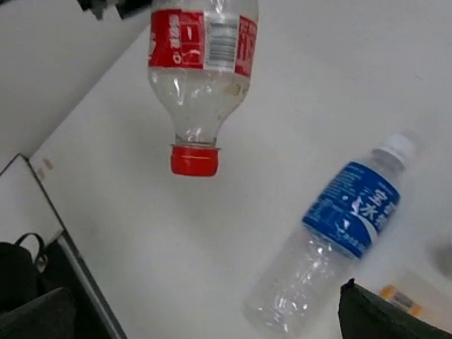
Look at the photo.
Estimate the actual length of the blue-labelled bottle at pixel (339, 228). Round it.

23 centimeters

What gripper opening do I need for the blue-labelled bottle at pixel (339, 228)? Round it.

6 centimeters

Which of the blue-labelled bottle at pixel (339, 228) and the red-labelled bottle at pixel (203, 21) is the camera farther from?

the blue-labelled bottle

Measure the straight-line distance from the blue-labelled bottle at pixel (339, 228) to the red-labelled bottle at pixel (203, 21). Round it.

21 centimeters

